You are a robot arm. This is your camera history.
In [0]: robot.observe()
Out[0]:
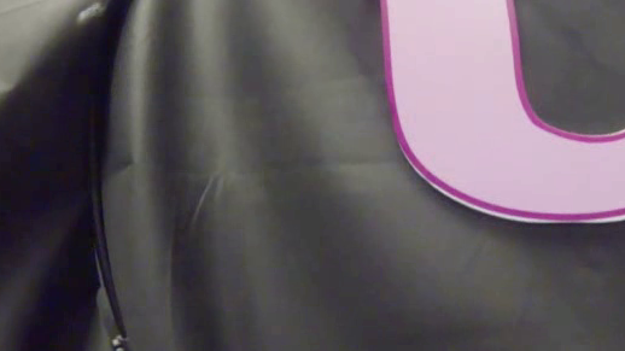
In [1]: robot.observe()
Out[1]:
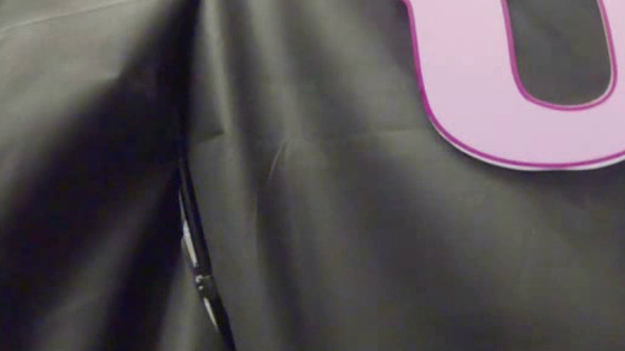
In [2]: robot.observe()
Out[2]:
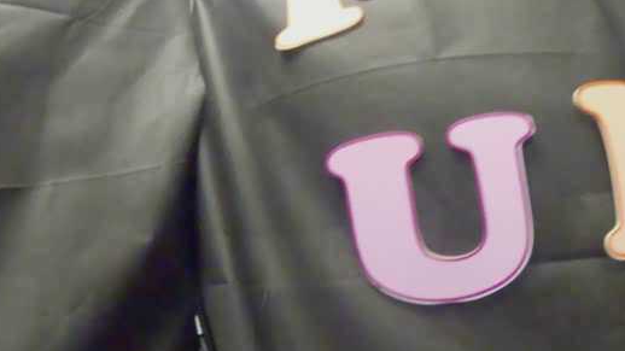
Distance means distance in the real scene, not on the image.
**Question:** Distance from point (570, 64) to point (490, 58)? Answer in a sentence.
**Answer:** They're about 4.9 inches apart.

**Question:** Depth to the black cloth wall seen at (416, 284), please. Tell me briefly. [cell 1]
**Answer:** About 15.8 inches from the camera.

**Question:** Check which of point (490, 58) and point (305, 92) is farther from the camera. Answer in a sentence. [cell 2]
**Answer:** I'd go with point (305, 92).

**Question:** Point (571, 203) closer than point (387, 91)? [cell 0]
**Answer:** Yes

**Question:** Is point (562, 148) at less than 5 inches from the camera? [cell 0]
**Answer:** No

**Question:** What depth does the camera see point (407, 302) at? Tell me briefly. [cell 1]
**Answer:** 15.9 inches.

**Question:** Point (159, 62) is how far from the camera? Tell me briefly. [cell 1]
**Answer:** Depth: 16.5 inches.

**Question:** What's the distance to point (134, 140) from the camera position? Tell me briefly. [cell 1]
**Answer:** 15.8 inches, roughly.

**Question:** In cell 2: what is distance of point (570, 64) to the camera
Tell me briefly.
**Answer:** Roughly 19.7 inches.

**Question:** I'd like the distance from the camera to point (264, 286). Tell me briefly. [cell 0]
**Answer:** 12.5 inches, roughly.

